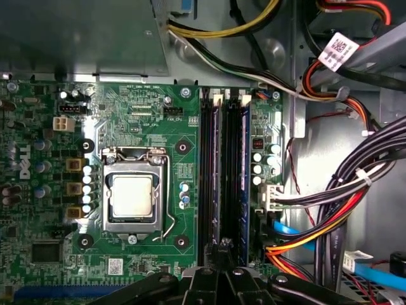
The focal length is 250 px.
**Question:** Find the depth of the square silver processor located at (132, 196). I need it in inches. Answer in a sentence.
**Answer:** The camera's distance to the square silver processor located at (132, 196) comes out to 7.6in.

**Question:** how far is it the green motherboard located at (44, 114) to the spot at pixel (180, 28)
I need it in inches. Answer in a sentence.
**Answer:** A straight line from the green motherboard located at (44, 114) to the spot at pixel (180, 28) would be 4.8in long.

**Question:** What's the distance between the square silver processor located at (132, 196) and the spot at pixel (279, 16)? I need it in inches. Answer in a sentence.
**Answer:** Taking depth into account, the square silver processor located at (132, 196) and the spot at pixel (279, 16) are 7.6in apart.

